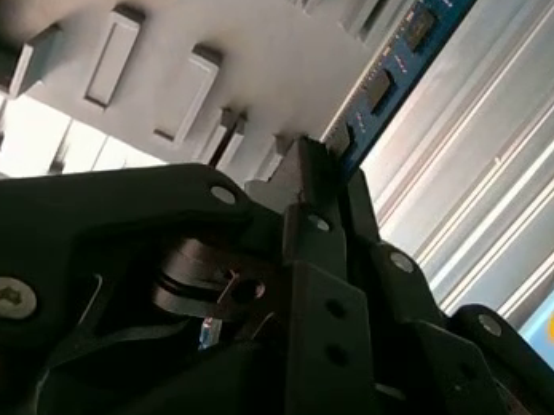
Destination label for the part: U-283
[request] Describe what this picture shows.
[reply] A black robotic gripper holds a blue circuit board with dark chips, with a grey slotted surface and ridged metallic panels behind it.
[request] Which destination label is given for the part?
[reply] The destination label is U-283.
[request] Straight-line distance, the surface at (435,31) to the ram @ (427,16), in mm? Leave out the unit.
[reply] 7
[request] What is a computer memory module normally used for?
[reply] It temporarily holds data that a computer's processor is working with.
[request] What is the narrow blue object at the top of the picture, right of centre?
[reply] It is a circuit board with dark chips on it, which looks like a RAM stick.
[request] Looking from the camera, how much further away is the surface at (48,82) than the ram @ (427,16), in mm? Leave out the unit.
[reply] 222
